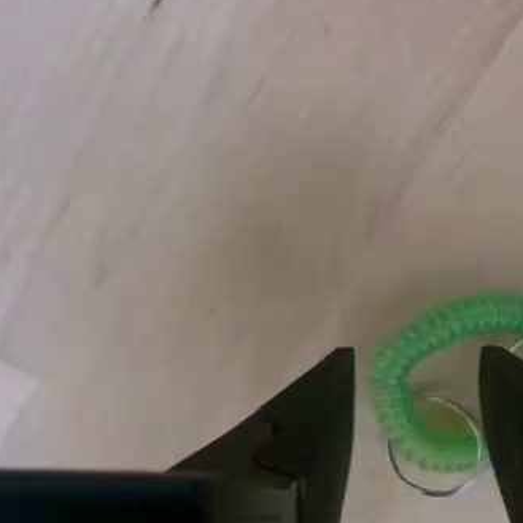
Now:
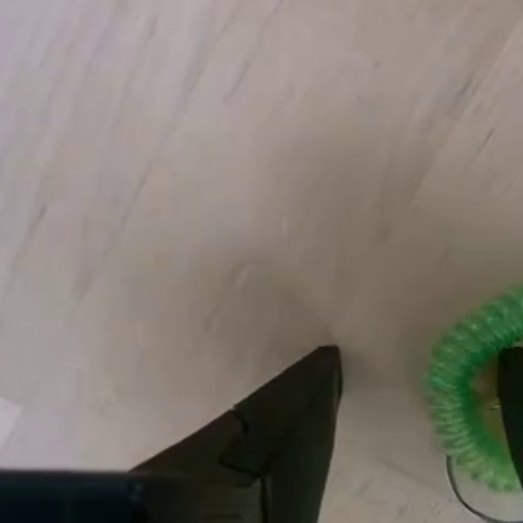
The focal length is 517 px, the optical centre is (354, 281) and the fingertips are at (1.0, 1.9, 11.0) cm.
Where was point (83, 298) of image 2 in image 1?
[98, 287]
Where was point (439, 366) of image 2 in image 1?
[381, 365]
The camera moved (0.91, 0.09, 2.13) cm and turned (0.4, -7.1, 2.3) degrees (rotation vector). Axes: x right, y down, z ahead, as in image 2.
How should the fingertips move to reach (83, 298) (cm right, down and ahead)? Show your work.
Match in image 1: (98, 287)
Lens distortion: small
Without the rotation = (98, 287) rotated by (-0.4, 7.1, -2.3) degrees = (174, 299)
Parallax in x = 174 - 83 = 91 px
Pixels from centre = 174 - 354 = -180 px
Depth = (focal length · move right - pixels from centre · move ahead) / parallax = (517 · 0.91 - (-180) · 2.13) / 91 = (470.47 - (-383.4)) / 91 = 853.87 / 91 = 9.4 cm
Right of the camera = (x - centre x) · depth / focal length = (83 - 354) · 9.4 / 517 = -4.9 cm
Down from the camera = (y - centre y) · depth / focal length = (298 - 281) · 9.4 / 517 = 0.3 cm
Offset = (right, down, depth) - fingertips = (-4.9, 0.3, 9.4) - (1.0, 1.9, 11.0) = (-5.9, -1.6, -1.6) cm
Between the fingers? no
